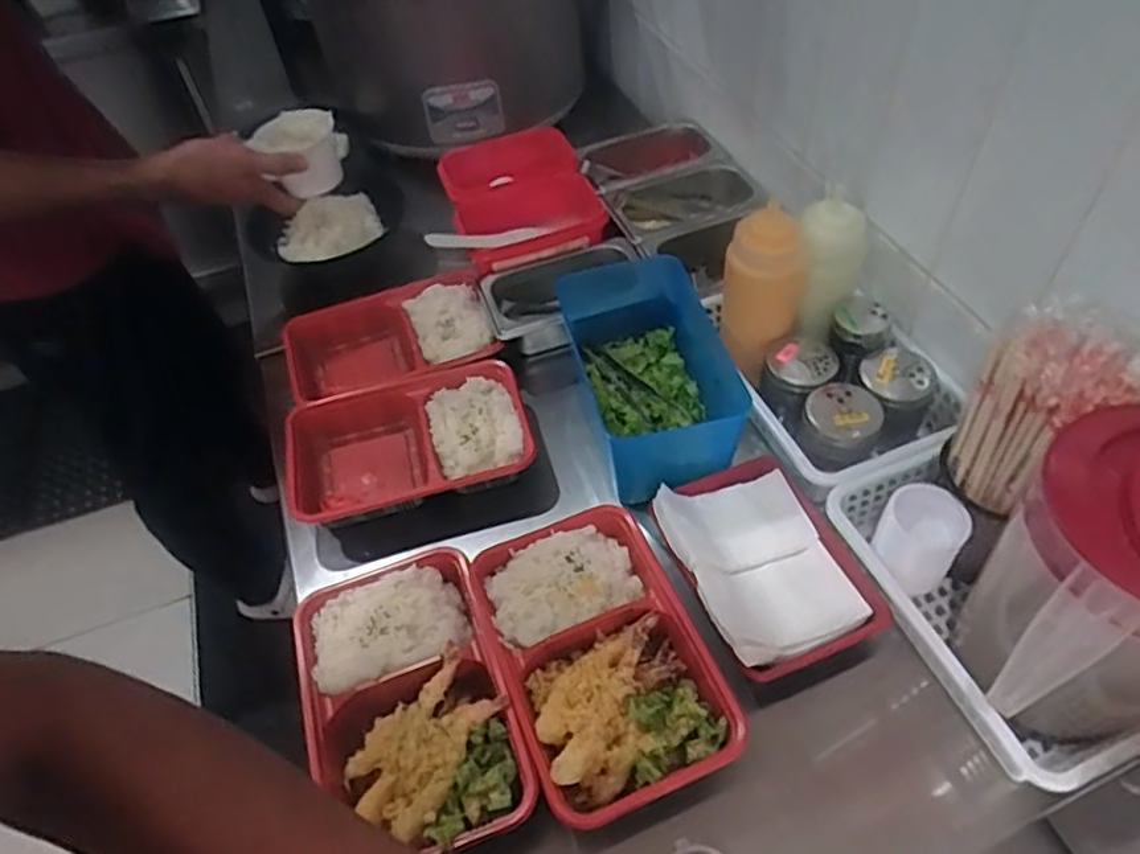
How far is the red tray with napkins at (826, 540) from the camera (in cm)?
60.6
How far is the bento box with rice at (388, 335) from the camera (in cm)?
82.1
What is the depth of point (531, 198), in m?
0.841
